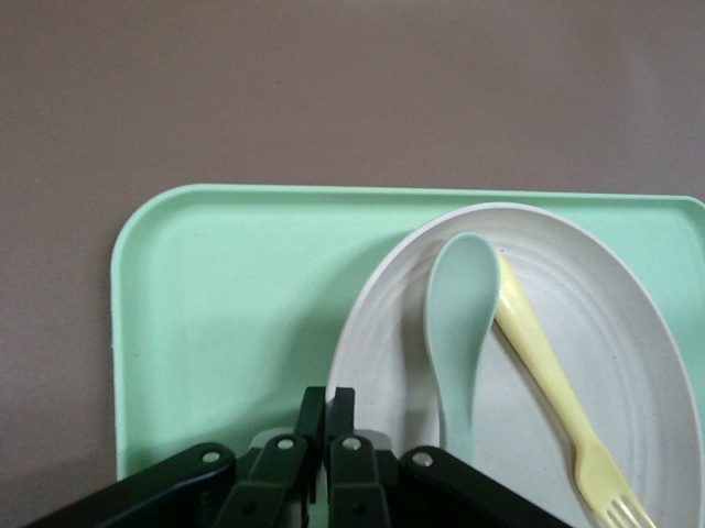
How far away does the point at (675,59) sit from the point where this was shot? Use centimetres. 33.2 centimetres
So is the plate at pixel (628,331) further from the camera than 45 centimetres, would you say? Nope
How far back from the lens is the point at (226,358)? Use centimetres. 16.9 centimetres
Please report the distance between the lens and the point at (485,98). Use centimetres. 25.3 centimetres
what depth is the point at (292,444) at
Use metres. 0.118 metres
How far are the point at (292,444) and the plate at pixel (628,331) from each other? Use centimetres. 17.4 centimetres
